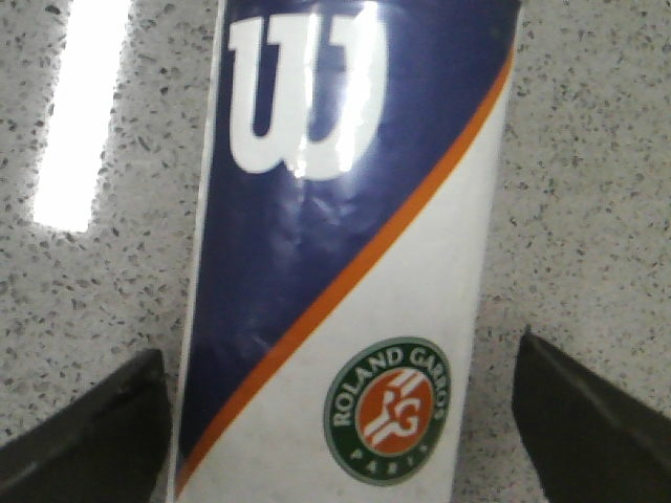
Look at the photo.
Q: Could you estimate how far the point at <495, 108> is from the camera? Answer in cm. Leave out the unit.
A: 9.1
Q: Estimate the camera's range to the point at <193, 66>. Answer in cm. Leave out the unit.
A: 15.3
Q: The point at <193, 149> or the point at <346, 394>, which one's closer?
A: point at <346, 394>
